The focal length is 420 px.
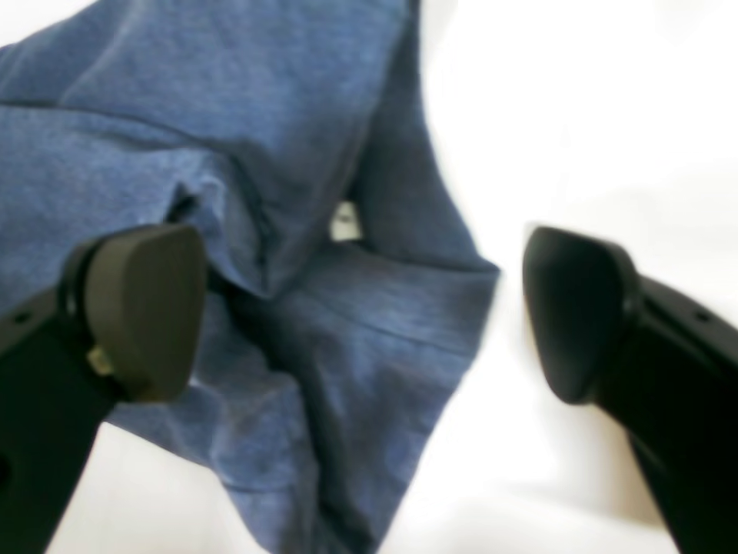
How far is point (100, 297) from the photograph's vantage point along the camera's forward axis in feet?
0.211

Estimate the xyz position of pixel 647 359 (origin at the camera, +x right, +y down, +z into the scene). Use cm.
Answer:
(4.2, 1.3, 6.5)

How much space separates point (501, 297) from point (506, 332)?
15 millimetres

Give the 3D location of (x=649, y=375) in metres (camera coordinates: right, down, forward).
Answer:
(0.043, 0.015, 0.065)

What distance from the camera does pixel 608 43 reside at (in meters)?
0.124

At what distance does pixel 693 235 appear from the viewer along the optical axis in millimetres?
120

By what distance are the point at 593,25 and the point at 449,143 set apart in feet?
0.172

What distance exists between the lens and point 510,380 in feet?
0.469

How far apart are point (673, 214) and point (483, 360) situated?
71mm

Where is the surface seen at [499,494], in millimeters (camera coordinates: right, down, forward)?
(45, 76, 147)

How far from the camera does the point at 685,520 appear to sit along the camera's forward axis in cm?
6.1

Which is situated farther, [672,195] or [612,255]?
[672,195]

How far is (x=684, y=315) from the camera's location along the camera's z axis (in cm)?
6.3

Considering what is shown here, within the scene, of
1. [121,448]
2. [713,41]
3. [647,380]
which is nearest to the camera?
[647,380]

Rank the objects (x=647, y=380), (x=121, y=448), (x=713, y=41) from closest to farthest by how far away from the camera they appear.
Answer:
(x=647, y=380) → (x=713, y=41) → (x=121, y=448)

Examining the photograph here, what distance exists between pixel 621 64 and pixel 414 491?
0.518ft

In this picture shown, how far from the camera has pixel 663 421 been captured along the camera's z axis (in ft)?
0.206

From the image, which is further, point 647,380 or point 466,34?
point 466,34

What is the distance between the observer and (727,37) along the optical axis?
0.113 m

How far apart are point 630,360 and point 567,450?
85 millimetres

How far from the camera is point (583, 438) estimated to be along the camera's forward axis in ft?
0.444
